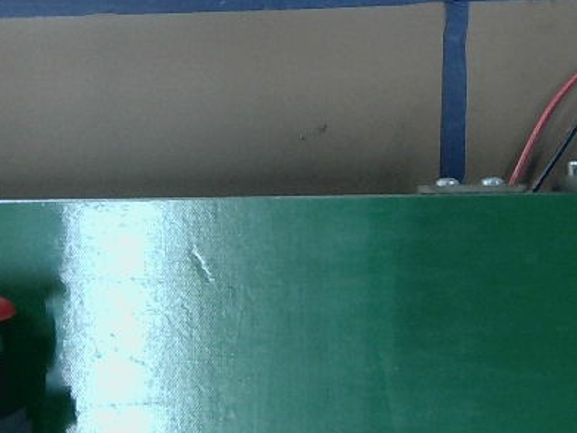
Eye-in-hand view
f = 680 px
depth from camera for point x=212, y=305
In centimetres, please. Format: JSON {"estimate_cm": 23.3}
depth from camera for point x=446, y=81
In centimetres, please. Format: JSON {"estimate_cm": 28.7}
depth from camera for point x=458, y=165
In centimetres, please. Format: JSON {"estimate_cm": 28.5}
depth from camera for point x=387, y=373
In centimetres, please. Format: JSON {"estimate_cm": 22.1}
